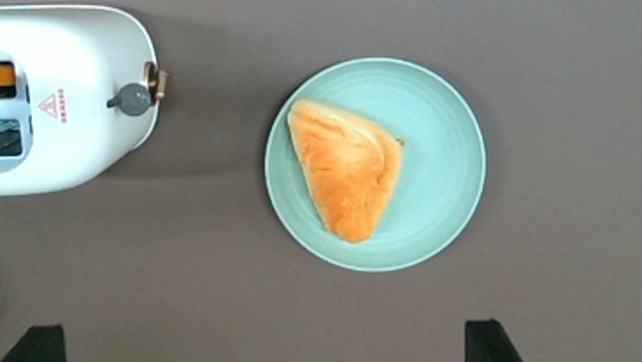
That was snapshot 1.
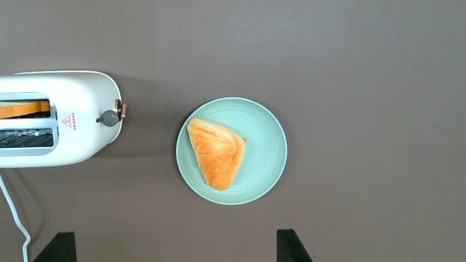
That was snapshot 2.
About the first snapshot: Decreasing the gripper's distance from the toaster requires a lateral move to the left.
